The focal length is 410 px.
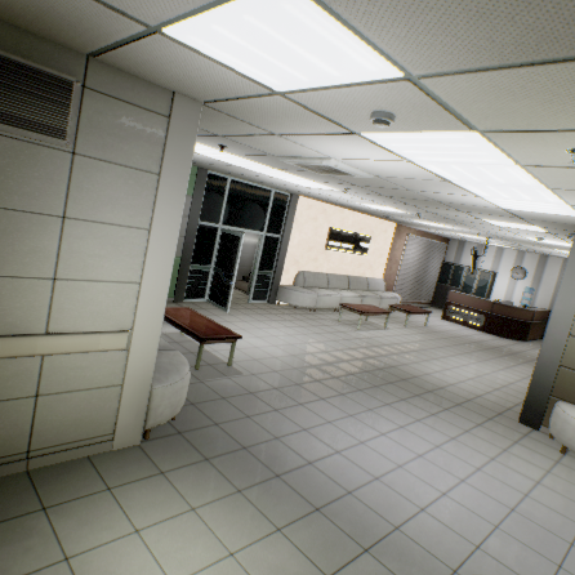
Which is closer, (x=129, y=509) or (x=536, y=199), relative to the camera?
(x=129, y=509)

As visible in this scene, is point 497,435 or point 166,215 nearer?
point 166,215

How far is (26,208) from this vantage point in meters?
2.76

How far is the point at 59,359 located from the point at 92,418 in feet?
2.28

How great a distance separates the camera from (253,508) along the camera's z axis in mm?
3579

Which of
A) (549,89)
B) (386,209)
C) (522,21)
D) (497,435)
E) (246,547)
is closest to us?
(522,21)

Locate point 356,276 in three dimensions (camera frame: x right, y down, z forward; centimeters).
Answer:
(238, -43, 1511)

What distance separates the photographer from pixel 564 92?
6.96 ft

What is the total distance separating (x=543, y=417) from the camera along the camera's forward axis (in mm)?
7152

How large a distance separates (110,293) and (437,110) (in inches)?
111

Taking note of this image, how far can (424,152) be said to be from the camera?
12.8 feet

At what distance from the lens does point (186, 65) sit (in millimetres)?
2612

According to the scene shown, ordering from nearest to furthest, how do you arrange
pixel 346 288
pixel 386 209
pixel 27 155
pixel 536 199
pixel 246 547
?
pixel 27 155 < pixel 246 547 < pixel 536 199 < pixel 386 209 < pixel 346 288

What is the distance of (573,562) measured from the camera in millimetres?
4064

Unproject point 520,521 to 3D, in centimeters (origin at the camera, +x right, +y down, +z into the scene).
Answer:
(226, 230, 448)

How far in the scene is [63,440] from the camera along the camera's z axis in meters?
3.45

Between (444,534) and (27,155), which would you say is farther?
(444,534)

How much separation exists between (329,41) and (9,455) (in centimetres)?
369

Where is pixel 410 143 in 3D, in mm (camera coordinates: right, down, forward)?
(1046, -1255, 3655)

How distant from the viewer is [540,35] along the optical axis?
5.40 feet

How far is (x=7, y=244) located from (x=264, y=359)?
5157mm

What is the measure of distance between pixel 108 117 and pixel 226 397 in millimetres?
3767

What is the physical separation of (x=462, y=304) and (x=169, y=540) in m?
15.4
